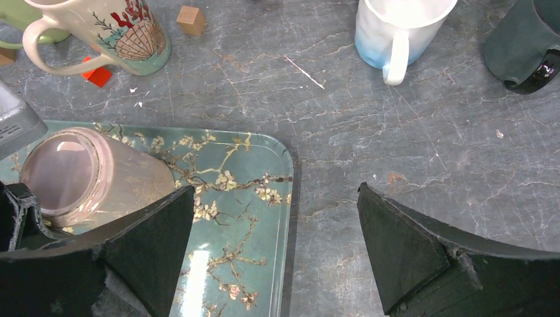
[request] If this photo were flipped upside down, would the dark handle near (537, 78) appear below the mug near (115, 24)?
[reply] No.
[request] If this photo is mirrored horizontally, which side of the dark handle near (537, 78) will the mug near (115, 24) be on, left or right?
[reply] Right.
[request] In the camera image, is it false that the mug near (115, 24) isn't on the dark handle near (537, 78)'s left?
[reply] Yes.
